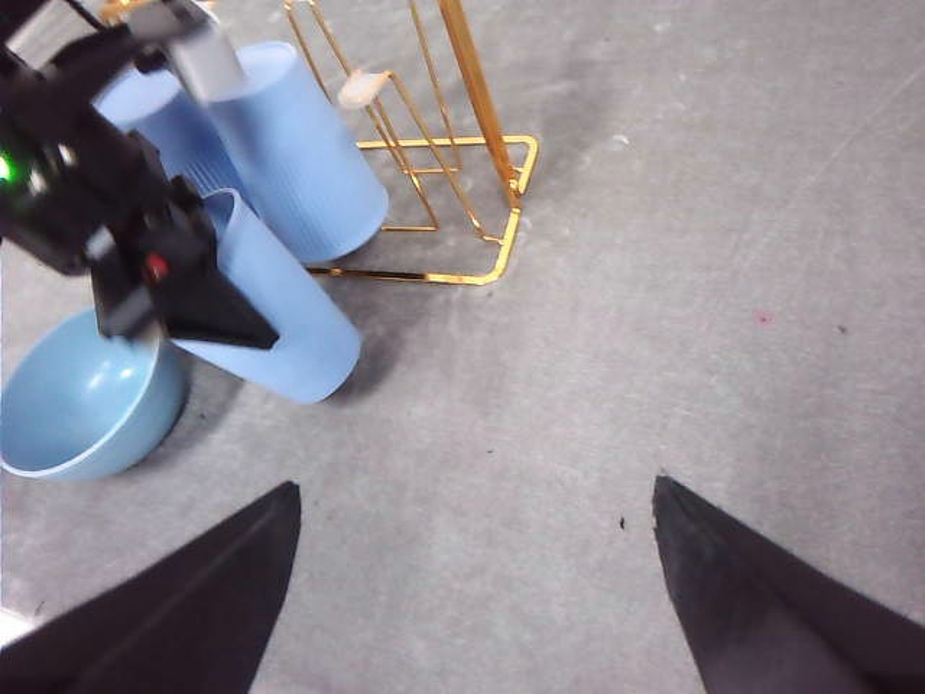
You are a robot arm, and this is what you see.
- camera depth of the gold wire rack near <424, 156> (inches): 19.6
